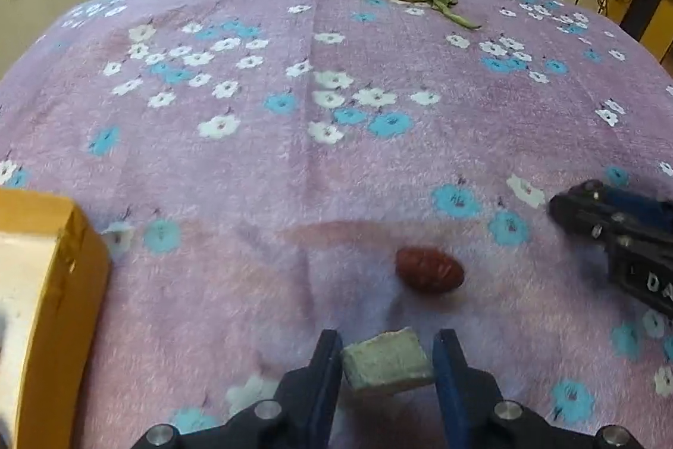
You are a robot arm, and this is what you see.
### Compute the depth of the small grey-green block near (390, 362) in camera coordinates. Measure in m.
Roughly 0.102 meters.

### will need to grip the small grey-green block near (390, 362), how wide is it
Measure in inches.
It measures about 1.0 inches.

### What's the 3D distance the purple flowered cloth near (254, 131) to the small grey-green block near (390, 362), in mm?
Around 156 millimeters.

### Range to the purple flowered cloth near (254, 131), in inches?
Depth: 7.7 inches.

